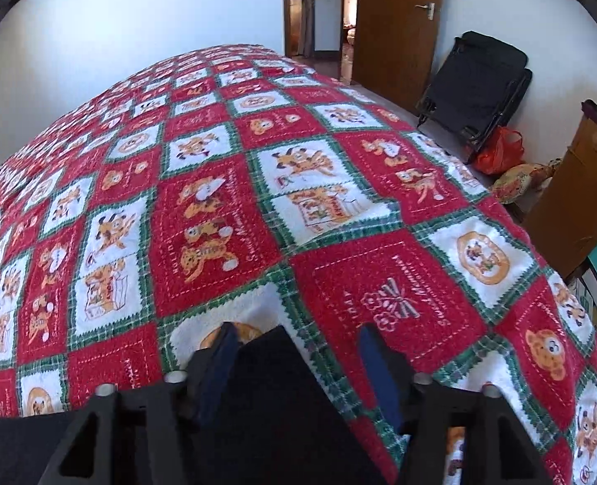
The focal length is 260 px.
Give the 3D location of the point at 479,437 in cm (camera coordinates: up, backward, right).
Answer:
(-5.2, -4.1, 5.0)

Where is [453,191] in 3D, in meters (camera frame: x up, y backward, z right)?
(0.053, -0.216, 0.154)

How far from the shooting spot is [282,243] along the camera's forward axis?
0.569 feet

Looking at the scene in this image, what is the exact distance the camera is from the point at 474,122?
113.3 cm

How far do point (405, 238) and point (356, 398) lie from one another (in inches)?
4.50

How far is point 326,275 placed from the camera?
15.1 centimetres

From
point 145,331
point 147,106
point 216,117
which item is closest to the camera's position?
point 145,331

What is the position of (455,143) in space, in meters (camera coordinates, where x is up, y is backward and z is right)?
(0.672, -1.359, 1.024)

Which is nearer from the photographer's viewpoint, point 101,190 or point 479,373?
point 479,373

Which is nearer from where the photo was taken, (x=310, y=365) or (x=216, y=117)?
(x=310, y=365)

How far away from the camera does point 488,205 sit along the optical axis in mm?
204

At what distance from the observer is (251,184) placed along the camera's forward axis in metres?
0.22

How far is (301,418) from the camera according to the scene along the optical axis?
96mm

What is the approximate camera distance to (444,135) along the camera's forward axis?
142.5 centimetres

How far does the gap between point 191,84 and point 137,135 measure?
0.21 m

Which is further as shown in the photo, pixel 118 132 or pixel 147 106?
pixel 147 106

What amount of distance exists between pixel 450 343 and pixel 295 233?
123 millimetres

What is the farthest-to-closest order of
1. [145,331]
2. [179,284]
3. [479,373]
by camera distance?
[179,284] > [145,331] > [479,373]

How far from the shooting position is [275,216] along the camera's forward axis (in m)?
0.19

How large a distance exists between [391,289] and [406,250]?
0.04 metres

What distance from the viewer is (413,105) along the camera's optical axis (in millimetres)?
1717

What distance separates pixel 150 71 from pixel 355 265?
109.0 centimetres

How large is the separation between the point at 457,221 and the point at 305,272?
140 mm
